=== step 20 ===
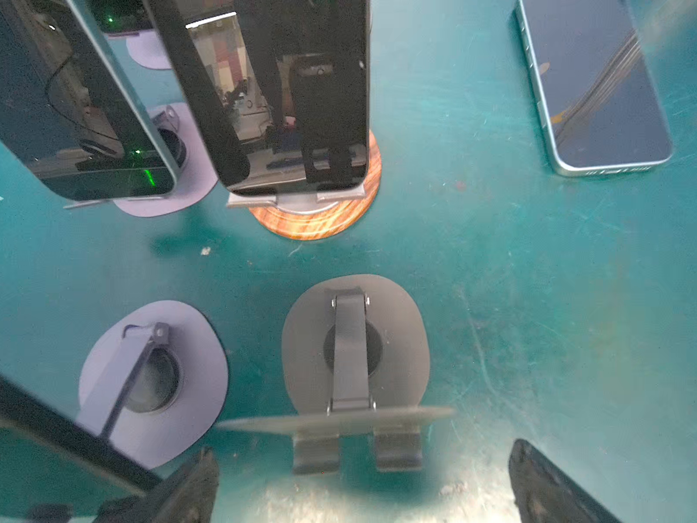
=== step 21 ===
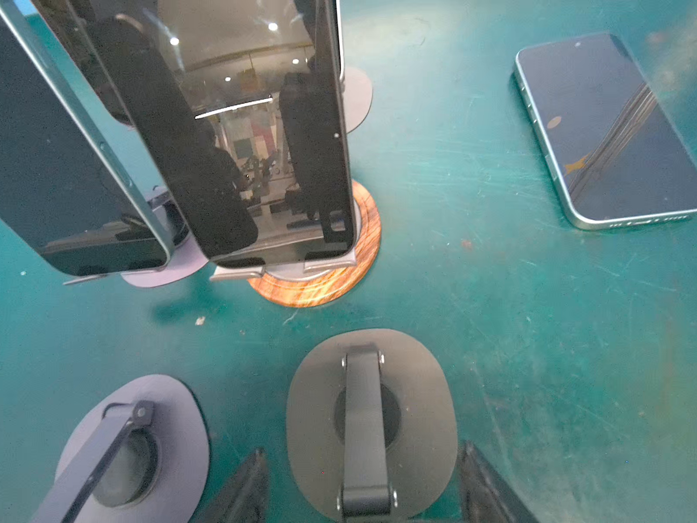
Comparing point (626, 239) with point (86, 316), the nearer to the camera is point (626, 239).
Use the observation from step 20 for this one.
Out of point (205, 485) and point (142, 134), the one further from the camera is point (142, 134).
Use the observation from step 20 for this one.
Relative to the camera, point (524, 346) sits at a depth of 0.154 metres.
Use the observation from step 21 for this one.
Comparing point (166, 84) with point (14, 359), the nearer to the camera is point (166, 84).
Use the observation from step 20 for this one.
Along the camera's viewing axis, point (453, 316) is 0.163 metres out.
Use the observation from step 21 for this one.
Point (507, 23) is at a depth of 0.258 metres.
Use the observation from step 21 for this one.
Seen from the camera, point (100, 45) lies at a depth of 0.085 metres.
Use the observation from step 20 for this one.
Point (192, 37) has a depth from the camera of 0.099 metres.
